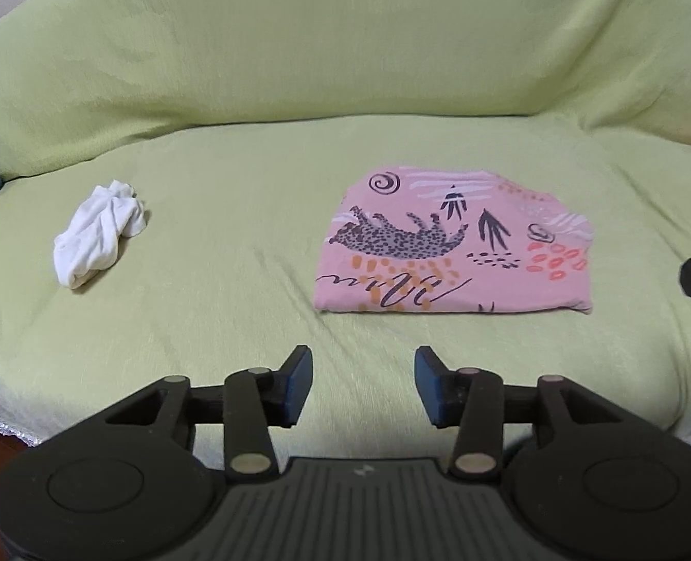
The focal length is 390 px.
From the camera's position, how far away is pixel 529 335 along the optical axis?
1.003 ft

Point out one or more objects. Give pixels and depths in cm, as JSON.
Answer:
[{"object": "sofa", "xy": [268, 189], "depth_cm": 47.4}, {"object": "pink garment", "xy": [454, 250], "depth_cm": 35.5}, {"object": "crumpled white cloth", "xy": [96, 235], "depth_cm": 39.9}]

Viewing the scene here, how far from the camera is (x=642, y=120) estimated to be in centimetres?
56.9

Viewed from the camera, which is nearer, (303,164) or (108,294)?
(108,294)

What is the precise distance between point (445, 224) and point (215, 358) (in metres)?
0.252

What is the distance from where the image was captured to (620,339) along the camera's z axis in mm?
294

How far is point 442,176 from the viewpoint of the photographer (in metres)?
0.396

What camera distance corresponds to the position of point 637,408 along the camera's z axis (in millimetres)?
250

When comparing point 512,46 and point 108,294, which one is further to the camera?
point 512,46

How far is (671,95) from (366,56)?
63.1 centimetres

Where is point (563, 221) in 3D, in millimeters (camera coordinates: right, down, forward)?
(240, -64, 375)

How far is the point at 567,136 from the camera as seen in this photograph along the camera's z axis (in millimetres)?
597

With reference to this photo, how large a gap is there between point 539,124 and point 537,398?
2.330 ft

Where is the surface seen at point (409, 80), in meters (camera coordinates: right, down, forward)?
(0.109, -0.346, 0.599)

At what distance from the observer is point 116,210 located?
43.5 cm

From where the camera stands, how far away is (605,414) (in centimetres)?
7.2

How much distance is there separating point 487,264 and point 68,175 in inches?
32.67

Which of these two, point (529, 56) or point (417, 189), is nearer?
point (417, 189)
